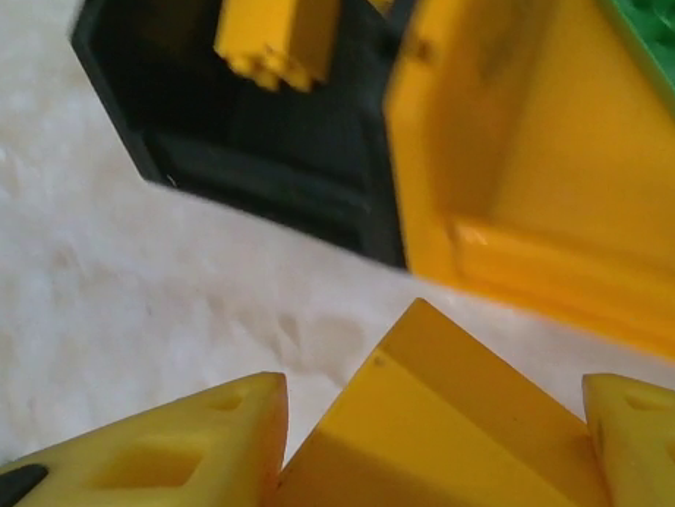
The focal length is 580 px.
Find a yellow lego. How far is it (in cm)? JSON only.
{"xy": [280, 12], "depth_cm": 21.3}
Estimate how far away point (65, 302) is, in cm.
27.2
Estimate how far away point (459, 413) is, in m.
0.078
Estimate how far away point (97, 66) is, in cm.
18.9
